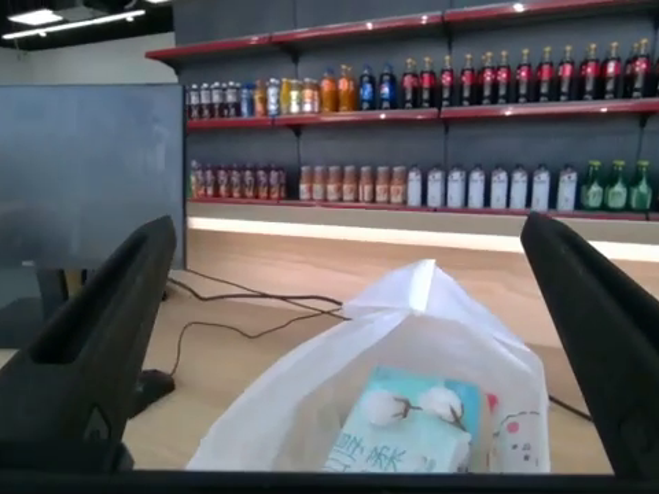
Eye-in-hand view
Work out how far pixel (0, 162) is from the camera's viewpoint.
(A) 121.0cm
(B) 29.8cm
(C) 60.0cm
C
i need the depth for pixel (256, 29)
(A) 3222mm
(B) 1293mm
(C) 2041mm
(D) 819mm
C
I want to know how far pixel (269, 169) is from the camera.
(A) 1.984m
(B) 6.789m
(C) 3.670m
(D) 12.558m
A
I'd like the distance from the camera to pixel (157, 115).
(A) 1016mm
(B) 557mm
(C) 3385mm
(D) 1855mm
B
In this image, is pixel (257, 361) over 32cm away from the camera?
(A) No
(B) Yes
B
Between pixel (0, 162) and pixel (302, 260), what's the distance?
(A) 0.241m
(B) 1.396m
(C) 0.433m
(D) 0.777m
C
